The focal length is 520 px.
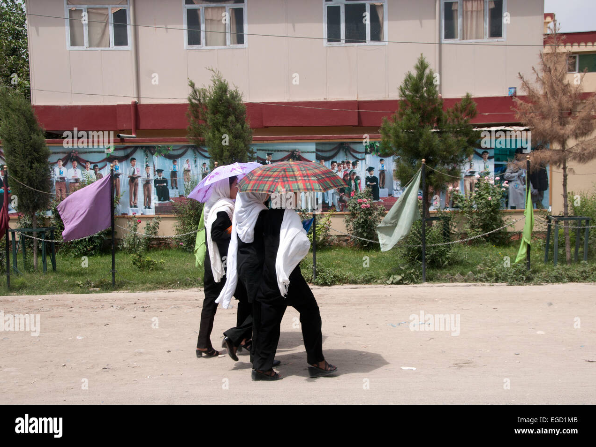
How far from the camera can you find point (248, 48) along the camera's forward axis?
16292 millimetres

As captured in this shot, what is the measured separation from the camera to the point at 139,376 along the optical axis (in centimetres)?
550

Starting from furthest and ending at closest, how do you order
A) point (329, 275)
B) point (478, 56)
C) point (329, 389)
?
point (478, 56), point (329, 275), point (329, 389)

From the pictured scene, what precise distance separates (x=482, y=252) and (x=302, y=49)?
334 inches

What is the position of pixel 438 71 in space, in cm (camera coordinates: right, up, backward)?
(432, 468, -1617)

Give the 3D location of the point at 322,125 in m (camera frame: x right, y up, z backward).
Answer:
(0.75, 2.96, -15.93)

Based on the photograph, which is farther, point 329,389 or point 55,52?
point 55,52

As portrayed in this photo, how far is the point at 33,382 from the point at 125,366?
3.03 feet

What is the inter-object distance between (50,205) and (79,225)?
4125 millimetres

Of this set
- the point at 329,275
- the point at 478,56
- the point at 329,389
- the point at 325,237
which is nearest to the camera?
the point at 329,389

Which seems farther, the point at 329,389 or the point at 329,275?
the point at 329,275

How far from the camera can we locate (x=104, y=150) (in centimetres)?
1407

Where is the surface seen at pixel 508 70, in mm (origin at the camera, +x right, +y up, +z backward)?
(6470, 4697, -16146)

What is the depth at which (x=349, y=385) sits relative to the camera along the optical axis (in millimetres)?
5072

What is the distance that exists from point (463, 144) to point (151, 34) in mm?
10506

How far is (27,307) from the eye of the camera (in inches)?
341

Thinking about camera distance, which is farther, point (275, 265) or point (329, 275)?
point (329, 275)

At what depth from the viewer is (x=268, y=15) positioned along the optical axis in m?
16.3

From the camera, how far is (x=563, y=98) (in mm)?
10634

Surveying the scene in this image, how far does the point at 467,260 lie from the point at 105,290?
7.21 meters

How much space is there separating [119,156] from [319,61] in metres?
6.69

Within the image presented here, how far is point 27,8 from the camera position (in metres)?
16.4

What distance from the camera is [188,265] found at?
37.9 ft
